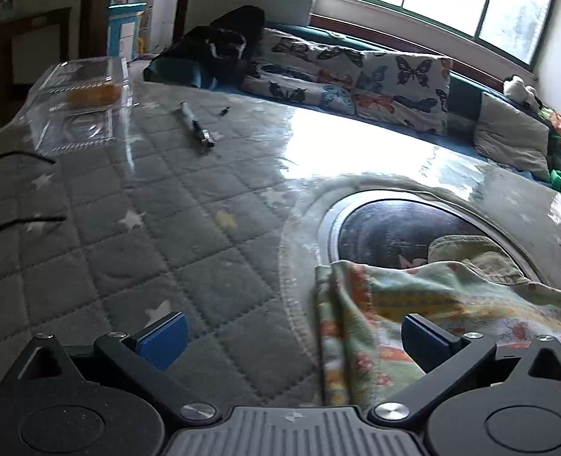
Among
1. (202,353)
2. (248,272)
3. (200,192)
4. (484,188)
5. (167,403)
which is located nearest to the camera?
(167,403)

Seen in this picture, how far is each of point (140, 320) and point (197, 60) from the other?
1366 millimetres

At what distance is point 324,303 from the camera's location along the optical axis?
21.6cm

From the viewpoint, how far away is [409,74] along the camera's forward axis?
5.488 ft

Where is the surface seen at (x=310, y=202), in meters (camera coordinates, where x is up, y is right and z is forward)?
(0.024, 0.028, 0.314)

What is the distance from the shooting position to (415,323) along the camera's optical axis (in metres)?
0.121

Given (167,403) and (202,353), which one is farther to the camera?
(202,353)

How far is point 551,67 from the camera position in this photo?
6.264 ft

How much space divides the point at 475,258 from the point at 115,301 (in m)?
0.316

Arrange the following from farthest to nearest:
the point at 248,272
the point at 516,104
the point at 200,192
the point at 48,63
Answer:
the point at 48,63, the point at 516,104, the point at 200,192, the point at 248,272

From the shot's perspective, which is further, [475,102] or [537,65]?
[537,65]

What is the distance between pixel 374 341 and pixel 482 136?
6.868 feet

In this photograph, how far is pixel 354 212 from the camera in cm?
31.9

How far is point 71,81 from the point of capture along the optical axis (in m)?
0.291

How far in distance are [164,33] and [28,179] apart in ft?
14.462

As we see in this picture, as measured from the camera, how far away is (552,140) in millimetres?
1722

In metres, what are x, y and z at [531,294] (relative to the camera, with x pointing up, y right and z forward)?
(-0.065, 0.249, 0.256)

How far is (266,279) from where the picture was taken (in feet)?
0.746

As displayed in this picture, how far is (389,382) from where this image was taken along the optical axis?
16.6 centimetres

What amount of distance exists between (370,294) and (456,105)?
205.8 cm

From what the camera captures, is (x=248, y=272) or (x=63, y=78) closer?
(x=248, y=272)

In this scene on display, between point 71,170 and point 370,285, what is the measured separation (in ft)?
0.978

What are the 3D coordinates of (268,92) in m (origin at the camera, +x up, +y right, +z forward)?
(0.700, -0.066, 1.617)
